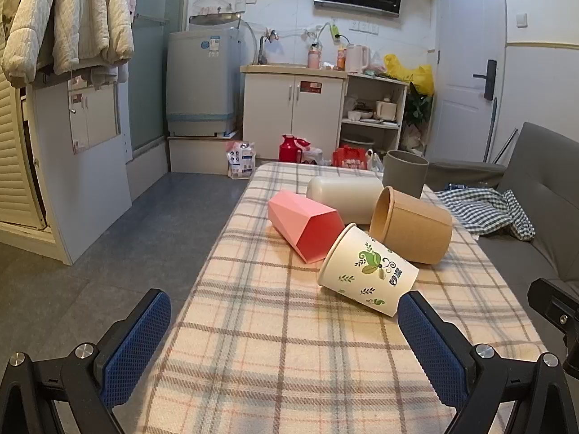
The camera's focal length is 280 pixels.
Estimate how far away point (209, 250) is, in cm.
118.3
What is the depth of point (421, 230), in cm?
28.6
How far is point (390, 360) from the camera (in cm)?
20.1
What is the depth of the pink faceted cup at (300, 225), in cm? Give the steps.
Actual size ≈ 6.0 cm
Edges: (284, 239), (324, 205)
Apparent size = √((324 - 284)² + (239 - 205)²) = 52 px
Distance = focal length × actual size / apparent size = 280 × 6.0 / 52 = 32.3 cm
